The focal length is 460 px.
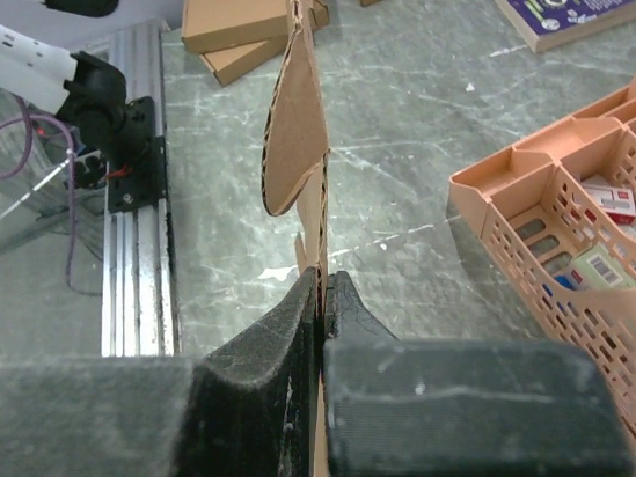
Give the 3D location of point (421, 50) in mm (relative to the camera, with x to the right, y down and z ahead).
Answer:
(150, -275, 647)

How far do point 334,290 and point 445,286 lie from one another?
0.394 meters

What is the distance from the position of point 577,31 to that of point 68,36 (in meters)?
0.828

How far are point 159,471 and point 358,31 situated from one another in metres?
0.744

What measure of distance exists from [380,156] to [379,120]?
59 millimetres

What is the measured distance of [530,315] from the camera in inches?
18.13

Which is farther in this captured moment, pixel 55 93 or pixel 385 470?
pixel 55 93

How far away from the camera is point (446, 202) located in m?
0.536

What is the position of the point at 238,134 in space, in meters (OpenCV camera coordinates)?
(-0.114, -0.148, 0.654)

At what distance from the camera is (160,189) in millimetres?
638

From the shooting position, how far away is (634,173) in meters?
0.448

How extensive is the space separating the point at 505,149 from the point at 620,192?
5.02 inches

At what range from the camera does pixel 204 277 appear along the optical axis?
56.7cm

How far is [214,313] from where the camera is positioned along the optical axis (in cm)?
54.3

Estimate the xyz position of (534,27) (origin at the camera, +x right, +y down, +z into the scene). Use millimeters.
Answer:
(296, -289, 592)

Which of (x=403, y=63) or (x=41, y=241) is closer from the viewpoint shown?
(x=403, y=63)

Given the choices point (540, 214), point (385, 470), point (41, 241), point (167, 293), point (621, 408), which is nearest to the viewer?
point (385, 470)

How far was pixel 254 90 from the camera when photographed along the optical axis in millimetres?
685

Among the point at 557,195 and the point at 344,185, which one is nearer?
the point at 557,195

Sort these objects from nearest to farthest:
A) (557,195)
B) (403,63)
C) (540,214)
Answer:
(557,195)
(540,214)
(403,63)

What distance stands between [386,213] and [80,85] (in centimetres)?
38.9

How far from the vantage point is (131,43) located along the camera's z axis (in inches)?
31.37

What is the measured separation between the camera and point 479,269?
0.493 m
